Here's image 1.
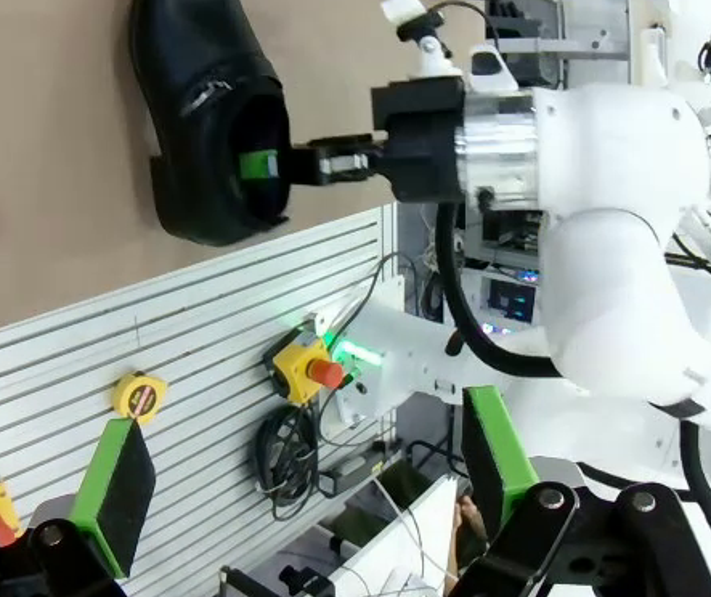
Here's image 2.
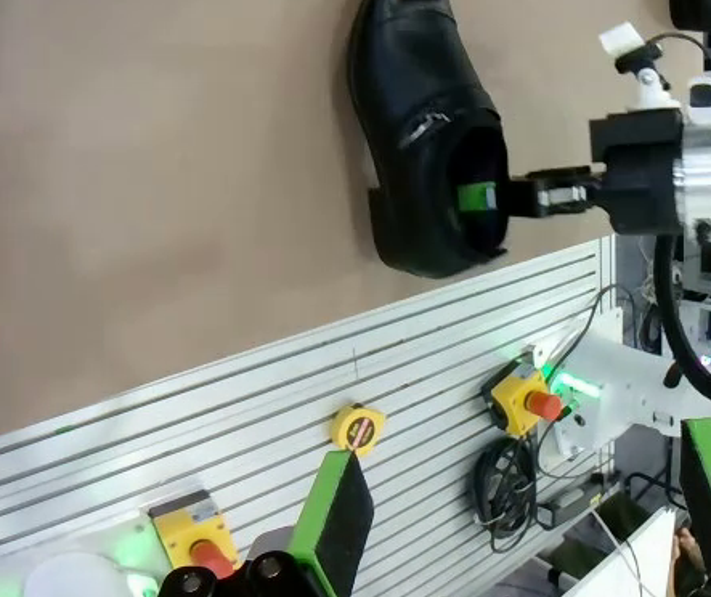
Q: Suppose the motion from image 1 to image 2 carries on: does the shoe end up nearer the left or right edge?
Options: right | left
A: right
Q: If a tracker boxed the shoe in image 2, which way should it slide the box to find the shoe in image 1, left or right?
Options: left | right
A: left
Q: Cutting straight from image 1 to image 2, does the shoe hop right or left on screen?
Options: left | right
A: right
